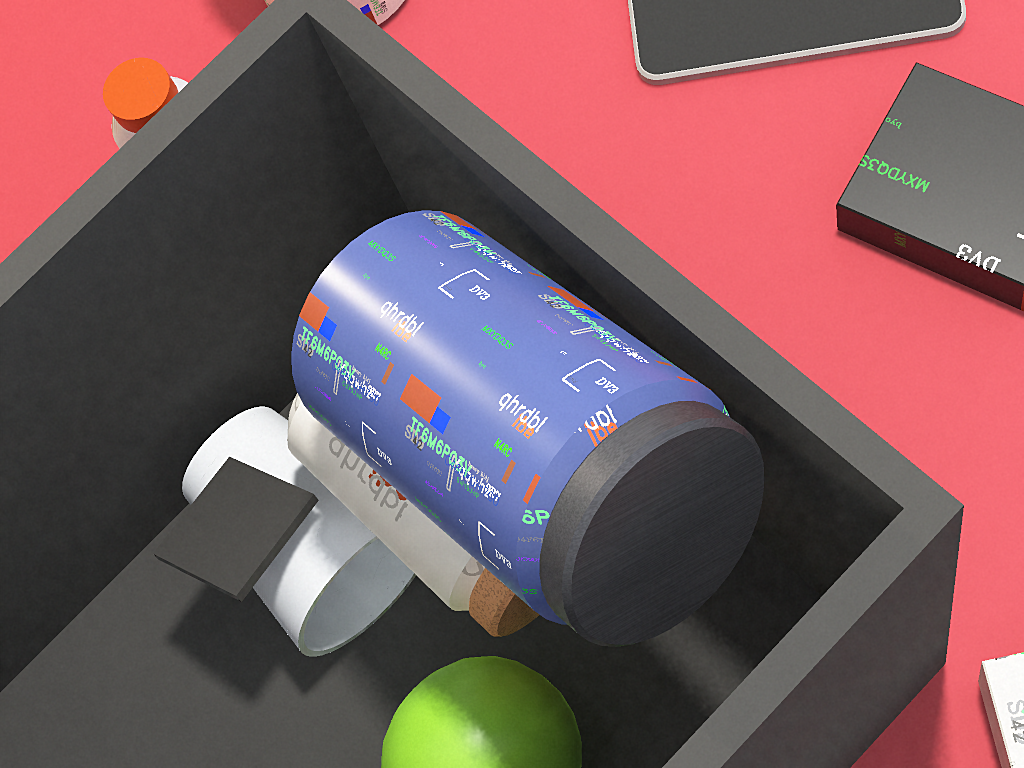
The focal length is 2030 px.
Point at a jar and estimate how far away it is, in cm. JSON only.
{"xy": [528, 427], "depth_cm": 60.9}
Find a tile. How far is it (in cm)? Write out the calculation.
Position in the image: (235, 528)
Edge pixels: (196, 578), (274, 476)
Size in the image = √((274 − 196)² + (578 − 476)²) = 128 px
Real size ≈ 5.1 cm
Depth = focal length × real size / size in the image = 2030 × 5.1 / 128 = 80.9 cm
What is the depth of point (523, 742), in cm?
76.0
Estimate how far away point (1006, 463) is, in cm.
84.3
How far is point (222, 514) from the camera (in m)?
0.806
